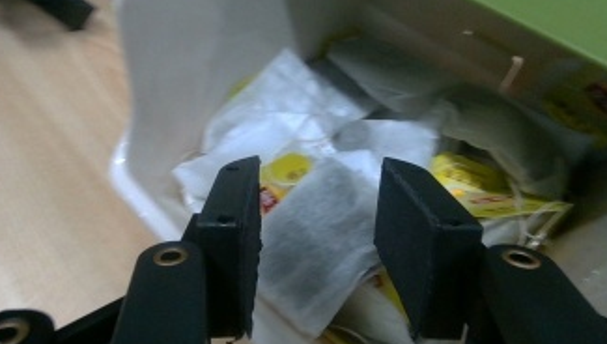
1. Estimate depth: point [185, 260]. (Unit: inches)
2.6 in
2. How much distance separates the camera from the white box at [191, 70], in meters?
0.145 m
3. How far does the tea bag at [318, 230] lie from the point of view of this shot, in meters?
0.127 m
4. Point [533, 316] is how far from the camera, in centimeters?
5.7 cm
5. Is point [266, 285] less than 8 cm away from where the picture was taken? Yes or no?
no
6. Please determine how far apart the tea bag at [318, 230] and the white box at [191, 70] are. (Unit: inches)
2.9 in
